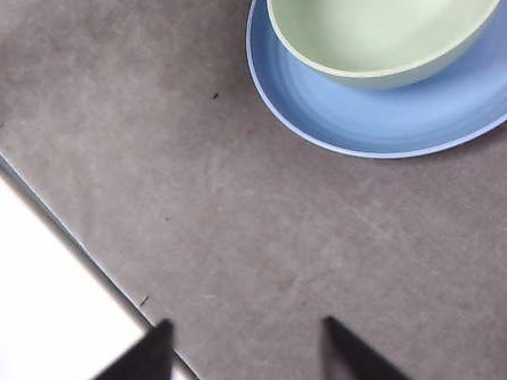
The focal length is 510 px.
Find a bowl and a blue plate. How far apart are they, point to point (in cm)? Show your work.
Bowl: at (377, 13), depth ≈ 35.0 cm
Blue plate: at (440, 112), depth ≈ 31.7 cm
Gap in the image plane ≈ 7.9 cm
Depth gap = 35.0 - 31.7 = 3.3 cm
Straight-line distance = √(gap in the image plane² + depth gap²) = √(7.9² + 3.3²) = 8.6 cm
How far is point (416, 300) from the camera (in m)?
0.296
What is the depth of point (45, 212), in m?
0.417
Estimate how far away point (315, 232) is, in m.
0.329
